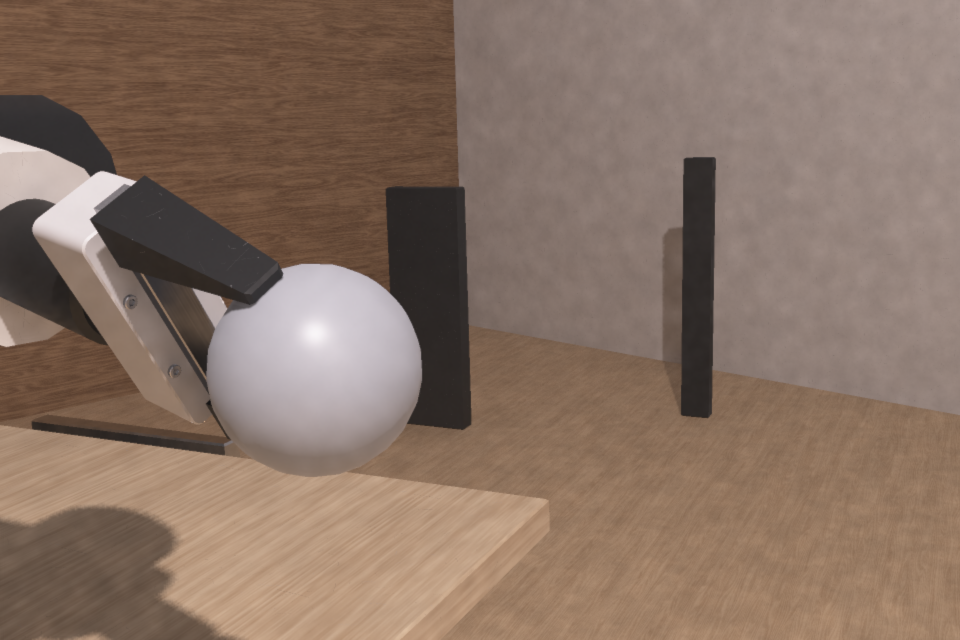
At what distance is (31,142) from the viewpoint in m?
0.469

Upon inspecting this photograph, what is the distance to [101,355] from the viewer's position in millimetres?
3575

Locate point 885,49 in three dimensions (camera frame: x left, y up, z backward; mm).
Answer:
(-1196, 798, -3160)

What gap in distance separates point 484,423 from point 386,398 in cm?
291.2

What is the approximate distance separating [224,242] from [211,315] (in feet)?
0.235

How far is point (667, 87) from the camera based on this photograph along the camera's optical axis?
373.8 centimetres

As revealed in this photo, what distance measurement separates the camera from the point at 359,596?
71.1 cm

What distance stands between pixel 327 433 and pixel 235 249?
6.3cm

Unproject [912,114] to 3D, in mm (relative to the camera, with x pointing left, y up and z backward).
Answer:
(-1264, 601, -3131)

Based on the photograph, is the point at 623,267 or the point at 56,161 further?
the point at 623,267

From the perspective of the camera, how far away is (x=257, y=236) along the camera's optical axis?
3.934m

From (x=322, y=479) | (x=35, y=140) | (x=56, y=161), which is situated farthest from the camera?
(x=322, y=479)

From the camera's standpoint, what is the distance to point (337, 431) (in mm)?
310

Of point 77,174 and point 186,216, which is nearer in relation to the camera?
point 186,216

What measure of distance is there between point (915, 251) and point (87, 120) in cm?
260.8

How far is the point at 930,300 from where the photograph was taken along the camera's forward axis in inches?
125.09

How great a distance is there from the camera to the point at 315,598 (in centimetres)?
71.0

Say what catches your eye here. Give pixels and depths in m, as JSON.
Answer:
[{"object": "ball", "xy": [315, 371], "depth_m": 0.304}]
